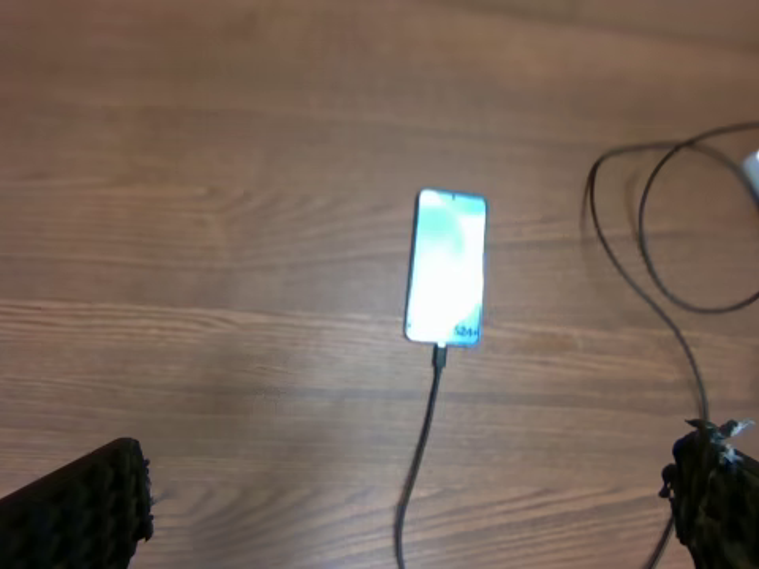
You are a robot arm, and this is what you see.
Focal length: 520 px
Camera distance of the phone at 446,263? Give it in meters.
0.524
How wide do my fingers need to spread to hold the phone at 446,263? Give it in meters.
0.075
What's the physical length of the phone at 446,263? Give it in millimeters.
160
